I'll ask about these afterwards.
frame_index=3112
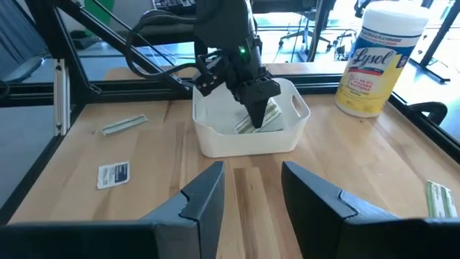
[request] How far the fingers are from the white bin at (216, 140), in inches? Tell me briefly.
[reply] Distance is 10.7 in.
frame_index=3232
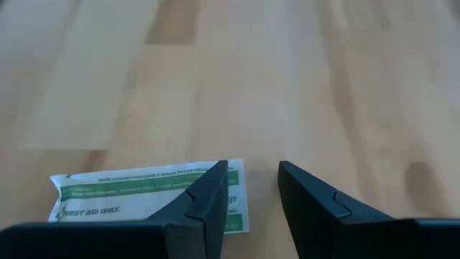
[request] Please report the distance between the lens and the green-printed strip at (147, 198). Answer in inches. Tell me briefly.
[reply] About 3.8 in.
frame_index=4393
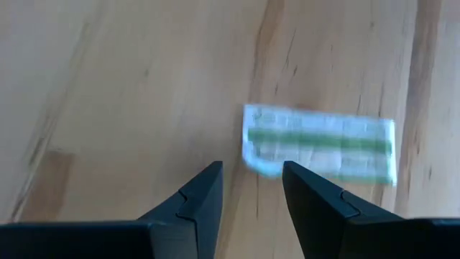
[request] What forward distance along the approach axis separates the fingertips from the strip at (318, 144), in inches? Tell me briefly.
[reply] 0.8 in more.
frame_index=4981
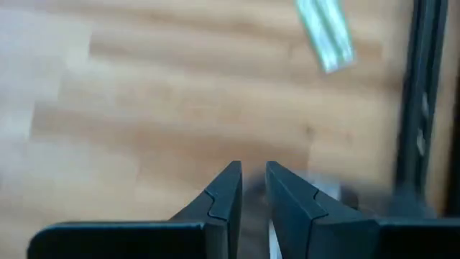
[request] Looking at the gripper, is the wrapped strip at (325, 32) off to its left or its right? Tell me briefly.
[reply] I'm going with right.
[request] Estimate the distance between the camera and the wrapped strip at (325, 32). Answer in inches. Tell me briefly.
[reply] Estimated at 9.8 in.
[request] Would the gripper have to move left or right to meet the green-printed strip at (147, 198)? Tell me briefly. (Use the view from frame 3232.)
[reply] Should be left.
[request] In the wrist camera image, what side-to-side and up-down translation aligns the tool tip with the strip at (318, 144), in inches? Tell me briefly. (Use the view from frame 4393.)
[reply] Correction is 1.4 in right and 0.2 in up.
